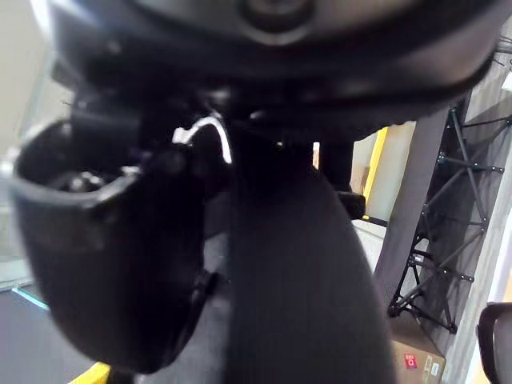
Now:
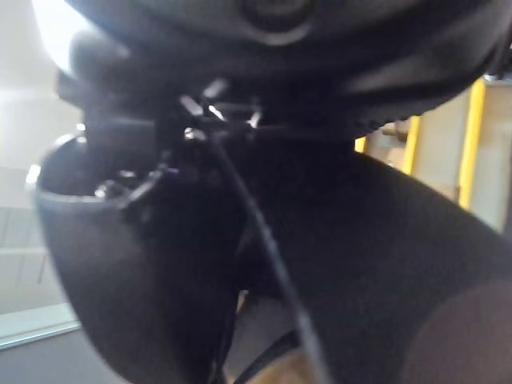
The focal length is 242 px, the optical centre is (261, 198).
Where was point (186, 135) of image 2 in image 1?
moved
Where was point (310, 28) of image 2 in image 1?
on the gripper
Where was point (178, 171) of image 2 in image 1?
moved
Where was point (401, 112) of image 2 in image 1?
on the gripper
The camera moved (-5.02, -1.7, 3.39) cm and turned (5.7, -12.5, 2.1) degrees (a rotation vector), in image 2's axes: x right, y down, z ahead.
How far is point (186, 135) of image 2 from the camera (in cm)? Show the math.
In image 1: it moved, so can't triangulate
Depth by eye ≈ 6.1 cm
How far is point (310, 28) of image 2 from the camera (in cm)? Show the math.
In image 1: it moves with the camera, so can't triangulate
Depth by eye ≈ 4.7 cm
